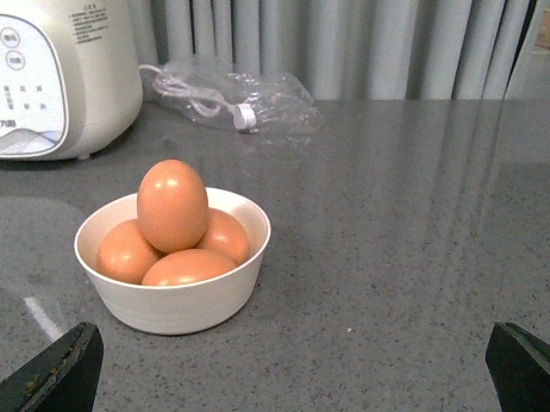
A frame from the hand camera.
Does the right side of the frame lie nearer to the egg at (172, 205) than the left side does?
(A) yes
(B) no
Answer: (B) no
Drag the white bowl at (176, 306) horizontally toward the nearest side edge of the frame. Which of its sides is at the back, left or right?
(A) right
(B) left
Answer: (A) right
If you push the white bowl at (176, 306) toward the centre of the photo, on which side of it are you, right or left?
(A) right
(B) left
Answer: (B) left
